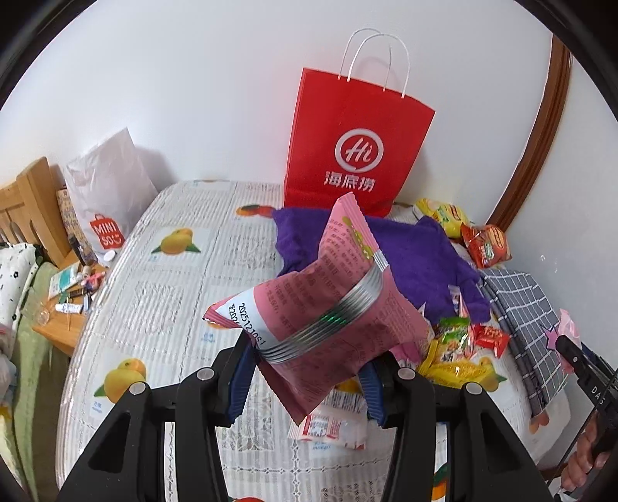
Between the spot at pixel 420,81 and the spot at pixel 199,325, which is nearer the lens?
spot at pixel 199,325
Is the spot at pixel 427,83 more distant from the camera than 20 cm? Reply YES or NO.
YES.
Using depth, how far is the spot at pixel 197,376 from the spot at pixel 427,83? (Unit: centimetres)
59.8
